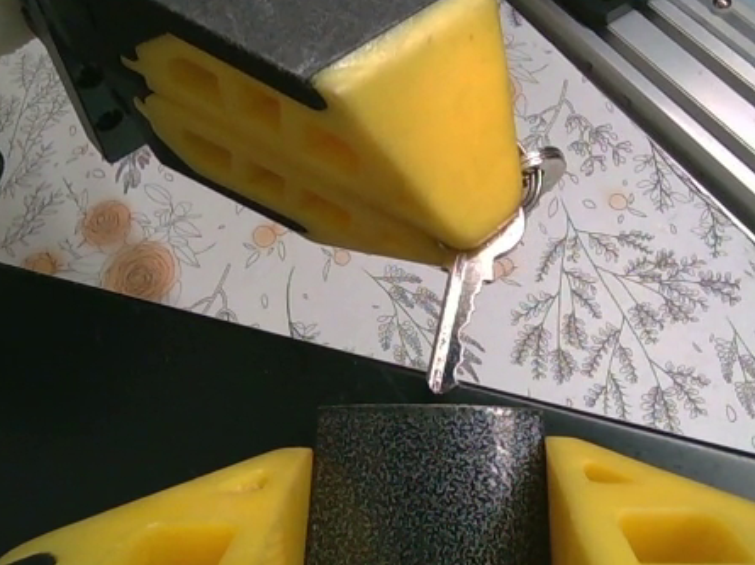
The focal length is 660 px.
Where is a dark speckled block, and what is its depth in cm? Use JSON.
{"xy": [430, 496], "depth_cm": 8.3}
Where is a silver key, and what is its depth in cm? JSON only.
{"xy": [470, 270], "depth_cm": 10.7}
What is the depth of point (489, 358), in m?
0.288
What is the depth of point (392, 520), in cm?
8.2
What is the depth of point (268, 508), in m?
0.073
